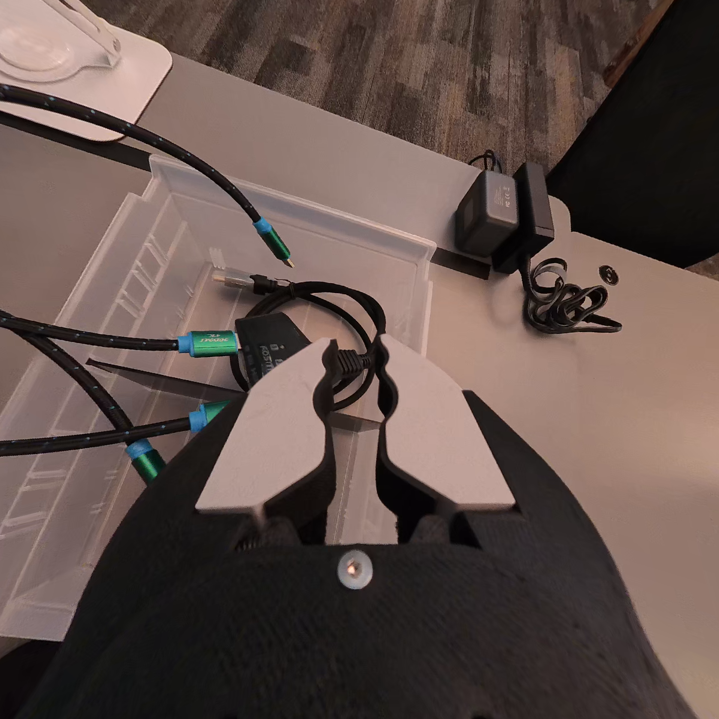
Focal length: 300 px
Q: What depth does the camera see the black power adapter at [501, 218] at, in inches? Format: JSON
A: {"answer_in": 12.6}
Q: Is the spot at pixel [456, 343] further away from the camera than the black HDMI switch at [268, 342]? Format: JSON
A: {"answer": true}
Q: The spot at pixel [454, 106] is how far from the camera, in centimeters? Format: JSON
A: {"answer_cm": 158.4}
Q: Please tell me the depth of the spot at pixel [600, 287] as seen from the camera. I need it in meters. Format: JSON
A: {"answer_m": 0.364}
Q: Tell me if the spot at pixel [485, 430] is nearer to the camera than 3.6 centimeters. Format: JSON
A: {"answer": false}
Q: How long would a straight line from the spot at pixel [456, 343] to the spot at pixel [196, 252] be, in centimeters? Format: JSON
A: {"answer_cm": 27.7}
